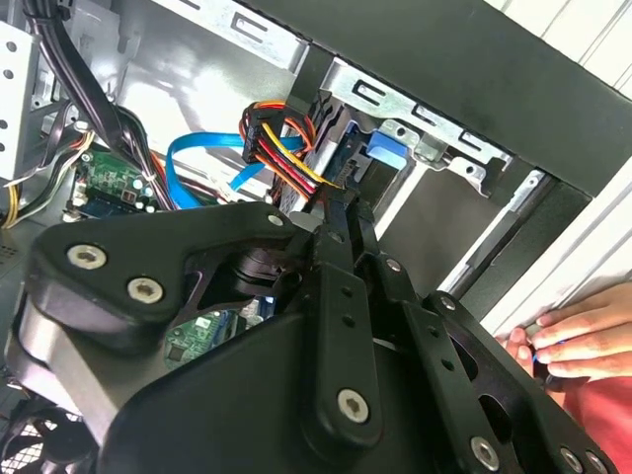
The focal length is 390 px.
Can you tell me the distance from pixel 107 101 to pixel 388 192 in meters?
0.14

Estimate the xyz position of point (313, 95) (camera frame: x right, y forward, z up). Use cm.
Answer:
(0.0, 14.2, 5.1)

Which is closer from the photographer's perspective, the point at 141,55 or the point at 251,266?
the point at 251,266

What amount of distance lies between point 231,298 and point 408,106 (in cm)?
9.5

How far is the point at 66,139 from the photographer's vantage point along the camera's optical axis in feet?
0.88

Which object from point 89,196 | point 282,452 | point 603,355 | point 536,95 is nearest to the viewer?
point 282,452

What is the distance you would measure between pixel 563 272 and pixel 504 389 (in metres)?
0.36

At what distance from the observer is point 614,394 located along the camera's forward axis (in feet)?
1.76

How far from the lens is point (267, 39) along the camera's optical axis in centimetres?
13.3

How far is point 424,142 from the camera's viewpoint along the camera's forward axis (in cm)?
16.9

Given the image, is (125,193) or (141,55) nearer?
(141,55)

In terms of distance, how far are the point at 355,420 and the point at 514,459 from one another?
0.03m

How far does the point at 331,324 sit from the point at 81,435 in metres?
0.37

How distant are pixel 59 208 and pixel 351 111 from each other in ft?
0.95

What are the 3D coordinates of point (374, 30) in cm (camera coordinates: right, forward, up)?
(2.0, 12.9, 6.8)

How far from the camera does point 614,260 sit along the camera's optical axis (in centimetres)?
39.4

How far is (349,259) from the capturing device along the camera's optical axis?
119mm

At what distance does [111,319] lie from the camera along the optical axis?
0.217ft

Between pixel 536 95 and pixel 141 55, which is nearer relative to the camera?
pixel 536 95

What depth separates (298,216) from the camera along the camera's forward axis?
13.2 centimetres

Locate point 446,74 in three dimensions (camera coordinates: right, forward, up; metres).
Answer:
(0.046, 0.136, 0.056)

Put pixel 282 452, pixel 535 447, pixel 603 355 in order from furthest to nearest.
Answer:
1. pixel 603 355
2. pixel 535 447
3. pixel 282 452

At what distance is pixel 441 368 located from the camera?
0.275 ft
